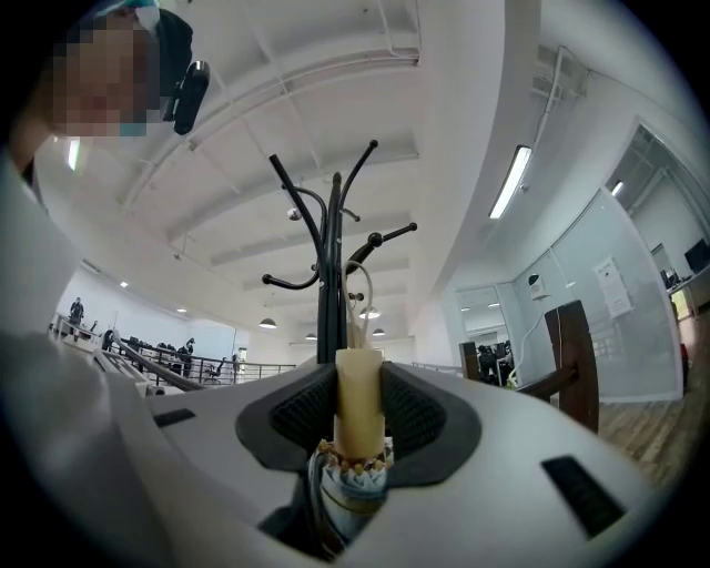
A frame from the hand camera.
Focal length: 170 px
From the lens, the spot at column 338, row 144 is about 1.851 m away.
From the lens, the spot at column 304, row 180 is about 2.246 m away.
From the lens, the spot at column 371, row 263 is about 4.165 m away.
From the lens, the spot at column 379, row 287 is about 5.035 m away.
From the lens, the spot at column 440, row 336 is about 2.934 m away.
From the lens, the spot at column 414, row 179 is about 2.294 m away.
